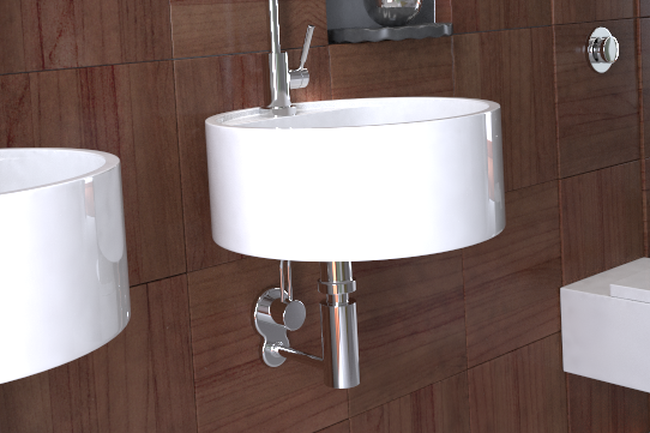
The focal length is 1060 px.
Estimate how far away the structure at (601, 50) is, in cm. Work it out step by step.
Edges: (602, 26), (602, 73)
Actual span ≈ 10.0 cm
Apparent span = 73 - 26 = 47 px
Depth = focal length · actual span / apparent span = 1060 · 10.0 / 47 = 225.5 cm
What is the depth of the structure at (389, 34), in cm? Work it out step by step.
Edges: (328, 37), (452, 30)
Actual span ≈ 21.7 cm
Apparent span = √((452 - 328)² + (37 - 30)²) = 124 px
Depth = focal length · actual span / apparent span = 1060 · 21.7 / 124 = 185.5 cm
